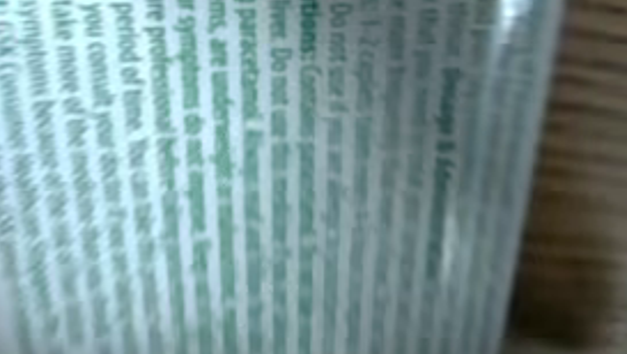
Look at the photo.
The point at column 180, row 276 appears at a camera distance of 2.6 inches.
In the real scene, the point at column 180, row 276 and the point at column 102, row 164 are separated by 0.5 inches, point to point.
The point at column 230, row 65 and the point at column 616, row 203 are 2.4 inches apart.
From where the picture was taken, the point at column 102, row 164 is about 2.4 inches away.
